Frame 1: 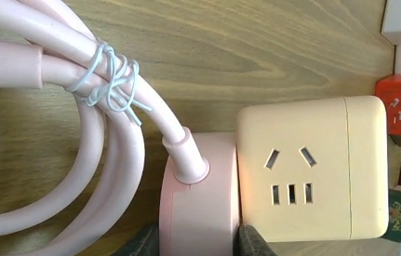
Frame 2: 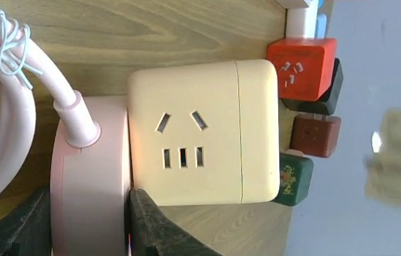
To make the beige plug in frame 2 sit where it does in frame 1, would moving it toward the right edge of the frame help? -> yes
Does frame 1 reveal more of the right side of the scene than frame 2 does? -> no
